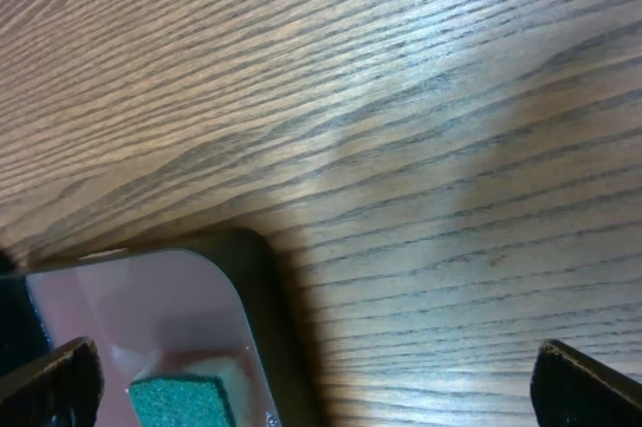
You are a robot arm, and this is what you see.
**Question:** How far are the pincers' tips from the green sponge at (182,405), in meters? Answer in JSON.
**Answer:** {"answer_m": 0.143}

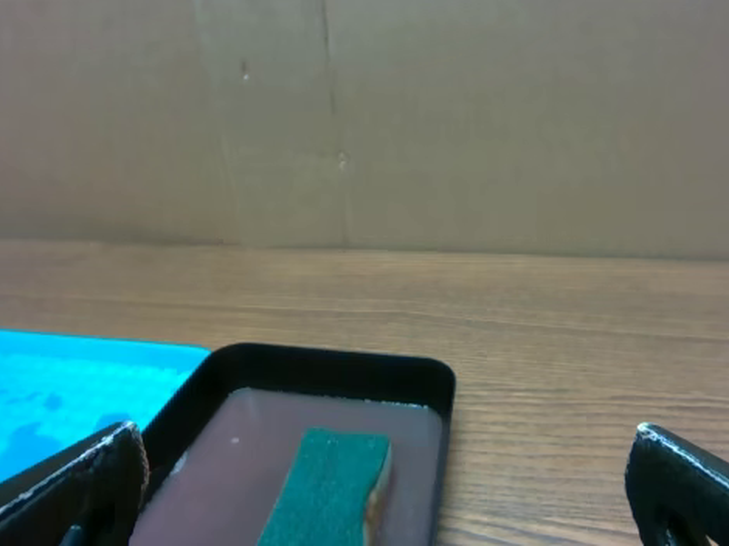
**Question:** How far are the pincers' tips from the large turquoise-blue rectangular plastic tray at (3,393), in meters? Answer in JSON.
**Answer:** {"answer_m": 0.445}

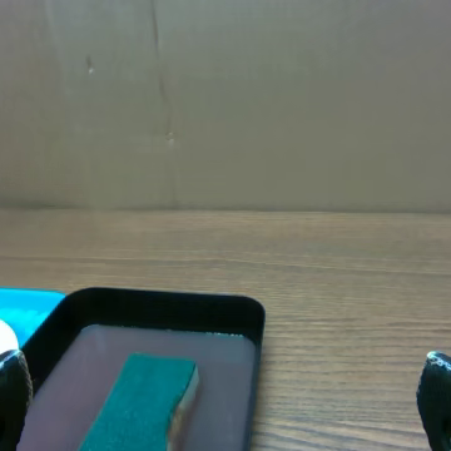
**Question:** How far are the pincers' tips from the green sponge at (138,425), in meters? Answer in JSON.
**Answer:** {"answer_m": 0.193}

